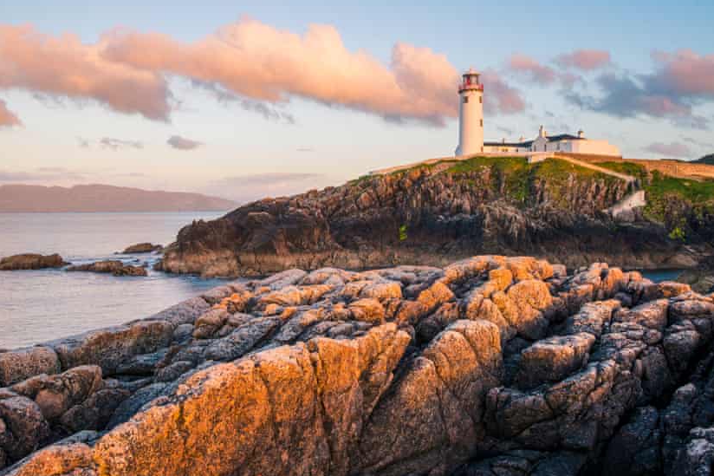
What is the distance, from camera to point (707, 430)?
1297cm

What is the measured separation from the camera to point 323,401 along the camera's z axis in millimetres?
15354

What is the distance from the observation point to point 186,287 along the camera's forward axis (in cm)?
5855

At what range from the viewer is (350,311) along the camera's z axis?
19.7 meters

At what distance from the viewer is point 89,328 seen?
128ft

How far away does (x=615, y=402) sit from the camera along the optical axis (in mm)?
16571

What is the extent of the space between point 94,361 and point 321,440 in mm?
9594

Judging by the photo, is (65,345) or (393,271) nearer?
(65,345)

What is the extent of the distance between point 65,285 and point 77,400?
50048 mm

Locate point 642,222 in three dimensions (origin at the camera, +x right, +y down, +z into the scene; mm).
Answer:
(39633, -2167, 73428)

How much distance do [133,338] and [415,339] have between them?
11.1 meters

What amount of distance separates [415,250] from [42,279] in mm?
47515

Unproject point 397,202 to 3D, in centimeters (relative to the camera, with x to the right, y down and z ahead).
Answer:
(605, -535, 7886)

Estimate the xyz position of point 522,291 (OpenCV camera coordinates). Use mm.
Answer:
(7105, 2303, 22573)

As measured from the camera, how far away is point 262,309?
71.1 feet

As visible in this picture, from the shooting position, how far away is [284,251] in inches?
2717

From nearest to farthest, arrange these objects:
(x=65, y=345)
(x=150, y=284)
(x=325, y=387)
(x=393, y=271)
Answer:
(x=325, y=387) < (x=65, y=345) < (x=393, y=271) < (x=150, y=284)

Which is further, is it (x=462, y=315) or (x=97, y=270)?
(x=97, y=270)

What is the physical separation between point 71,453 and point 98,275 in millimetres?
63079

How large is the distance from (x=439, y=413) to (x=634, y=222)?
6767cm

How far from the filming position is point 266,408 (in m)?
14.0

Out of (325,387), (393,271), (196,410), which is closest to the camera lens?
(196,410)

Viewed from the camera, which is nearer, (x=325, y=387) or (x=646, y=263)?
(x=325, y=387)
